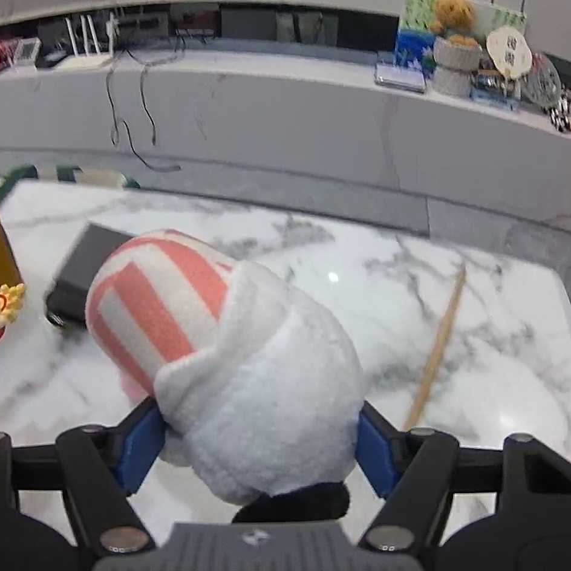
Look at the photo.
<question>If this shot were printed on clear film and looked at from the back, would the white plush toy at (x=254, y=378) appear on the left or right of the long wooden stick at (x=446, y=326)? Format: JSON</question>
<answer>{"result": "right"}</answer>
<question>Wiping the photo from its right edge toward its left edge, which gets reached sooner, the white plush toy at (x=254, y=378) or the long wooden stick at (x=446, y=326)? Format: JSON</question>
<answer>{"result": "the long wooden stick"}</answer>
